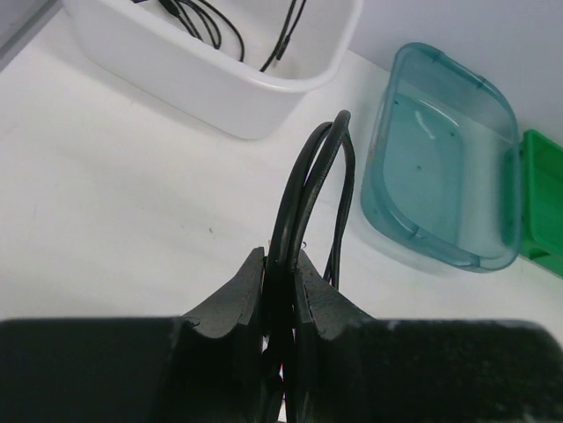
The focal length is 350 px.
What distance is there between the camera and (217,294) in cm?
9.5

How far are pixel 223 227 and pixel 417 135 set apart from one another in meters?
0.401

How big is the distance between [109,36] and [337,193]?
0.340 m

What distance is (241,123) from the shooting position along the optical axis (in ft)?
1.432

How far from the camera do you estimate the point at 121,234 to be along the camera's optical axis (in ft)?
1.274

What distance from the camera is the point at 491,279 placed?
0.539m

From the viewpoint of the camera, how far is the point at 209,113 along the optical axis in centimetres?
43.2

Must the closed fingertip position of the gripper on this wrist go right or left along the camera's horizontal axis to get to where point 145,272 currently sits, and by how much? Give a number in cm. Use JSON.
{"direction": "left", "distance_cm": 13.4}

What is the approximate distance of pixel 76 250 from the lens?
14.47 inches

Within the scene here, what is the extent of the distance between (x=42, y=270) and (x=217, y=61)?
27.2 cm

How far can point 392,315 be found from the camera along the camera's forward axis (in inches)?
18.10

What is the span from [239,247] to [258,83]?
19.2 centimetres

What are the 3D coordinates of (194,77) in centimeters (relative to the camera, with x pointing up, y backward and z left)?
(15.5, -36.9, 7.9)

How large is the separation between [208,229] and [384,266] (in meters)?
0.252

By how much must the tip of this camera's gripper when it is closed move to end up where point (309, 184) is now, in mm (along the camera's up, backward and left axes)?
(29, 37, -15)

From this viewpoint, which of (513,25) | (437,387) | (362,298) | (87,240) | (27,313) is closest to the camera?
(437,387)

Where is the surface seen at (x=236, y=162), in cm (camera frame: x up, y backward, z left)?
(8.1, -46.8, 4.5)

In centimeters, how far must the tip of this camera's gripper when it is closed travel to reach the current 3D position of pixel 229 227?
28.6

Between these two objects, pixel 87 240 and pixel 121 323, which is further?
pixel 87 240

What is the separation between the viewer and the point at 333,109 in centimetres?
56.1

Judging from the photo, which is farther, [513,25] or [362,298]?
[513,25]

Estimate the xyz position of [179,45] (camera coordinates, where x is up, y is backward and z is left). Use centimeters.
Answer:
(16.7, -32.2, 8.3)

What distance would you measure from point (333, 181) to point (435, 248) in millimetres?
169

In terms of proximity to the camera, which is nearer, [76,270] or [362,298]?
[76,270]

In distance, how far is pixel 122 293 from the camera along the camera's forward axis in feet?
1.205

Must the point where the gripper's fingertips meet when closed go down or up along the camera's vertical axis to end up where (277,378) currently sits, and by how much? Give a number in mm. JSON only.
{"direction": "down", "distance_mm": 33}

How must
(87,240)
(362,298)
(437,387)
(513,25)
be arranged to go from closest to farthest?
(437,387), (87,240), (362,298), (513,25)
